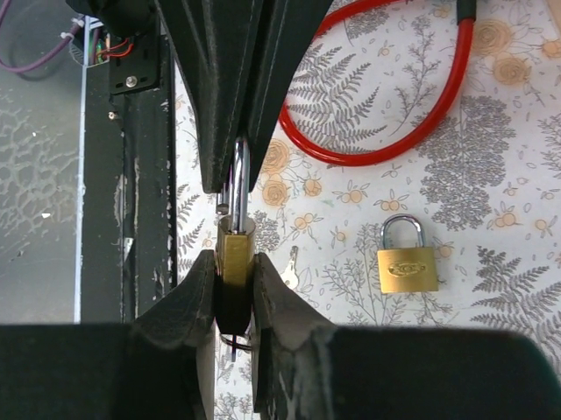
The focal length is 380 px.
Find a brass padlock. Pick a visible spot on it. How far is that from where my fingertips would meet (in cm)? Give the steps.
Where the fingertips would meet: pixel (235, 261), depth ≈ 14.9 cm
Brass padlock: pixel (408, 275), depth ≈ 33.5 cm
Forward = object depth − fingertip depth = 33.5 − 14.9 = 18.6 cm
Right of the fingertips ≈ 15.2 cm
Down from the fingertips ≈ 3.6 cm
Distance = √(forward² + right² + down²) = √(18.6² + 15.2² + 3.6²) = 24.3 cm
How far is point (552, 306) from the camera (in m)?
0.313
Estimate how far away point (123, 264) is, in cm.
44.1
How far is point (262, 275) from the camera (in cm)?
11.4
